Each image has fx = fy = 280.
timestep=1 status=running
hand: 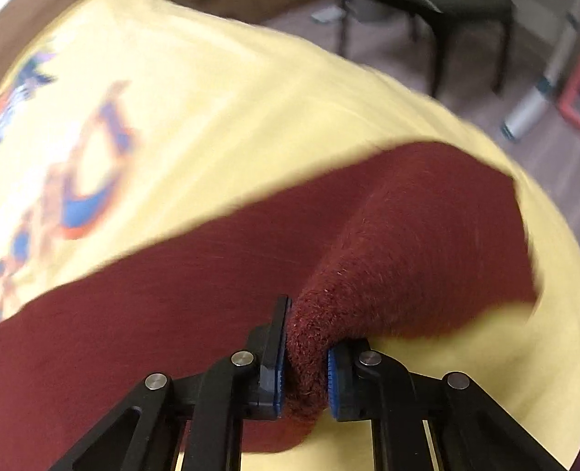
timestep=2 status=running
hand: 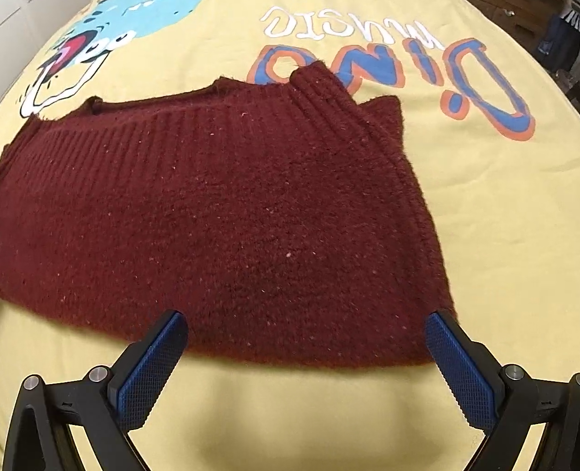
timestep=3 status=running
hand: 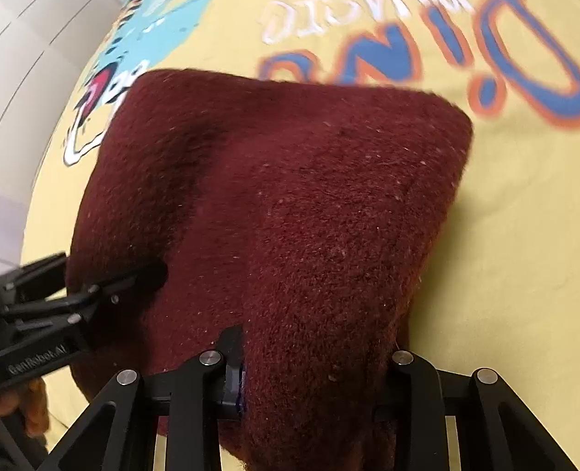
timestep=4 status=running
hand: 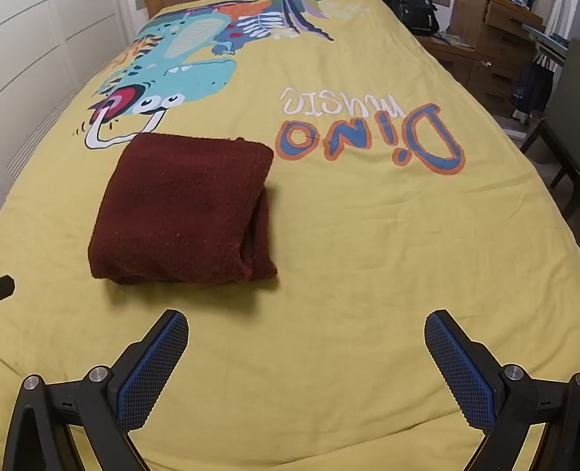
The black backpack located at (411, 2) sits 1089 mm from the camera.
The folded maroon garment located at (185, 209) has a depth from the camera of 328 mm.
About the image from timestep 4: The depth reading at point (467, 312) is 299 mm.
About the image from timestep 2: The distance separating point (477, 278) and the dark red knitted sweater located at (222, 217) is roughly 187 mm.
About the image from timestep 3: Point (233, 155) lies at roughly 170 mm from the camera.
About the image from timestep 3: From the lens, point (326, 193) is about 109 mm away.
